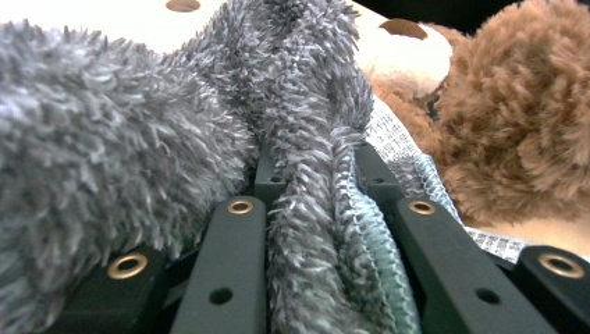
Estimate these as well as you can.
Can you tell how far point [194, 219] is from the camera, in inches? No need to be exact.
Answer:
Somewhere near 3 inches.
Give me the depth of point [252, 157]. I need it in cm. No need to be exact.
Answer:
Approximately 10 centimetres.
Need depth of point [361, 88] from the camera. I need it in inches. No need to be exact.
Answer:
It's roughly 5 inches from the lens.
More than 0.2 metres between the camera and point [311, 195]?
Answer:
no
